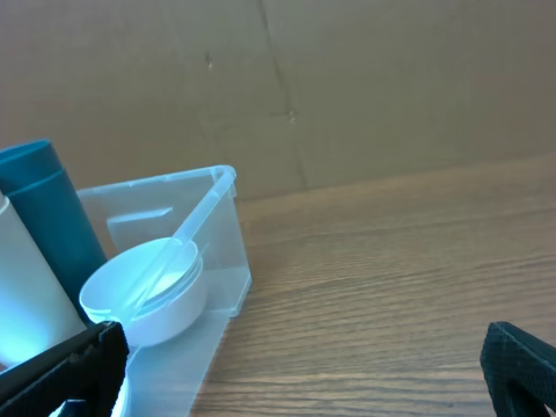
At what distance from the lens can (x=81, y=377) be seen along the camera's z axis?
0.262 ft

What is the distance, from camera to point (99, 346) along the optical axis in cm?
8.6

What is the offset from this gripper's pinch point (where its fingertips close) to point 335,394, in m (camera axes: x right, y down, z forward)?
(0.039, 0.108, 0.191)

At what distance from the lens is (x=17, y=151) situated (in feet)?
1.393

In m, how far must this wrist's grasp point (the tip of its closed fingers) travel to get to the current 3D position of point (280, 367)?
0.251

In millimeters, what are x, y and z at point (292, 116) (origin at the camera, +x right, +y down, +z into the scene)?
(24, -144, 589)

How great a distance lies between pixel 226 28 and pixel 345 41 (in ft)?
0.564

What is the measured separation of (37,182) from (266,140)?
0.331 metres

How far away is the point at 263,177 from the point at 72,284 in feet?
1.092

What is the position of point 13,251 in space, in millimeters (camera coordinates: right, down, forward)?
(-226, 37, 333)

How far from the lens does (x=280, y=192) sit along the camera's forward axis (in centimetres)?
65.9

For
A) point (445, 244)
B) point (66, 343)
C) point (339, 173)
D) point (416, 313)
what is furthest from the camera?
point (339, 173)

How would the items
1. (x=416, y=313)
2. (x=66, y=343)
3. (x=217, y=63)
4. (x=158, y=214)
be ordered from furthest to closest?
1. (x=217, y=63)
2. (x=158, y=214)
3. (x=416, y=313)
4. (x=66, y=343)

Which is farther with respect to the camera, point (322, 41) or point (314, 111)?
point (314, 111)

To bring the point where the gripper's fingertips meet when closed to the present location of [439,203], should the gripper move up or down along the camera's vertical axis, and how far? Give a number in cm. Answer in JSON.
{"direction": "up", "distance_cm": 4.2}

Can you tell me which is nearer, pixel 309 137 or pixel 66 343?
pixel 66 343

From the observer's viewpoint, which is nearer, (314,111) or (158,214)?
(158,214)

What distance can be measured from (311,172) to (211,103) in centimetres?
19.4

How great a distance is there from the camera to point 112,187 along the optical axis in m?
0.455

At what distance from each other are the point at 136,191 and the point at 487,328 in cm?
38.9

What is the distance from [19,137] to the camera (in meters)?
0.686

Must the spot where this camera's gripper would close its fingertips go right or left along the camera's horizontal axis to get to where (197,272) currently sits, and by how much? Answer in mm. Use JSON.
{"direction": "left", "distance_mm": 73}

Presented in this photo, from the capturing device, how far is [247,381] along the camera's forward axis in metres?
0.320

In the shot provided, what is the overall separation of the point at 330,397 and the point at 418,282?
0.151 m

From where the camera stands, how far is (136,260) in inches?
17.48

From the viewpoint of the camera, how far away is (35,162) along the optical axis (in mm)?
382

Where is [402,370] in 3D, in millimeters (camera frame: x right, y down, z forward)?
(98, 127, 289)
